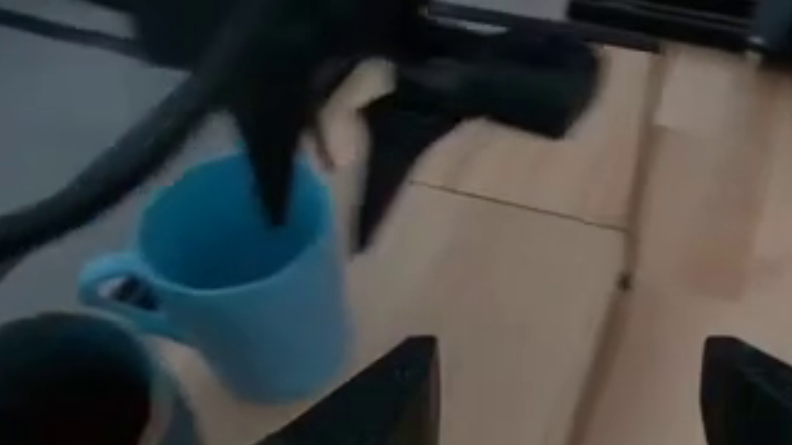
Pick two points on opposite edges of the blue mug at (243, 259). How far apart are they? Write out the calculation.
True size ≈ 10.6 cm
Opposite edges: (150, 204), (351, 325)
Size in pixels = sqrt((351 - 150)^2 + (325 - 204)^2) = 235 px
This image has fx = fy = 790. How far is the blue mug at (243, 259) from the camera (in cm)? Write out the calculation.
Distance = focal length * true size / size in pixels = 790 * 10.6 / 235 = 35.6 cm
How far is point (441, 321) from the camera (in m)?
0.428
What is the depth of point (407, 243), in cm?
46.6
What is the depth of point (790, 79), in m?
0.651
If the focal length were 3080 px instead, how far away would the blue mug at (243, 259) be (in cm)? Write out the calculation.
Distance = focal length * true size / size in pixels = 3080 * 10.6 / 235 = 138.9 cm
